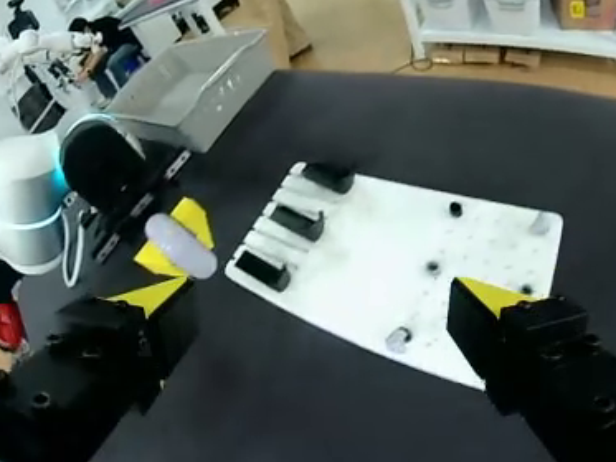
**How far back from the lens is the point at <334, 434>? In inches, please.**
9.7 inches

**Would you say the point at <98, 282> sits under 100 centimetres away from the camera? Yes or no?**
yes

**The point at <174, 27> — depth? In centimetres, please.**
317.2 centimetres

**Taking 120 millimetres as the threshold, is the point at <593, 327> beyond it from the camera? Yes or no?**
yes

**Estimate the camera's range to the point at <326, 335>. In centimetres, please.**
29.4 centimetres

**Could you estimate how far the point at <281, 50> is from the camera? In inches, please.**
74.0 inches

